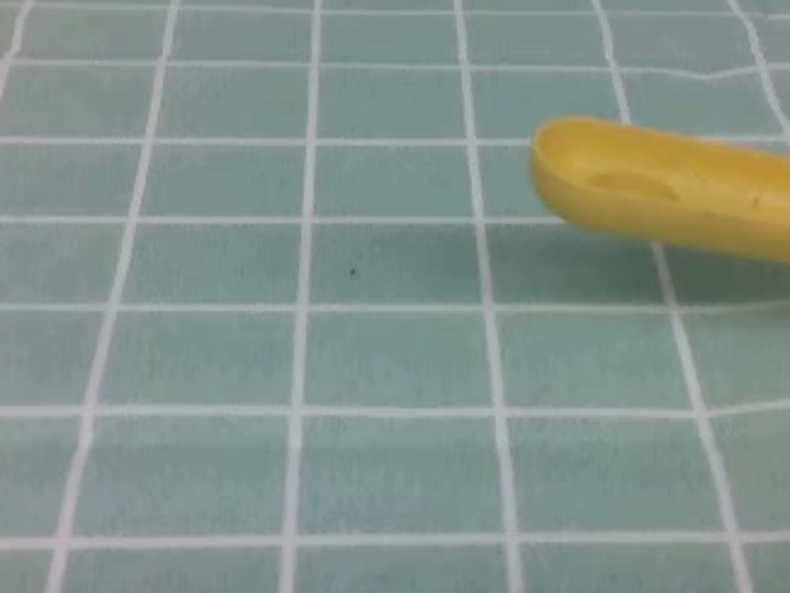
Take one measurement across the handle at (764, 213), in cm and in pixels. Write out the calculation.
Real span ~ 2.5 cm
Opposite edges: (756, 257), (775, 157)
Span in the image = sqrt((775 - 756)**2 + (257 - 157)**2) = 102 px
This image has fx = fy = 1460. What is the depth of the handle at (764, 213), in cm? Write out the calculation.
Depth = focal length * real span / span in the image = 1460 * 2.5 / 102 = 35.8 cm
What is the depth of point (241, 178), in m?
0.450
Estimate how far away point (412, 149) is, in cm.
46.5
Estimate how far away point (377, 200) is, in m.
0.443
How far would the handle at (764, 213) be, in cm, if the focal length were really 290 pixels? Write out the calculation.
Depth = focal length * real span / span in the image = 290 * 2.5 / 102 = 7.1 cm
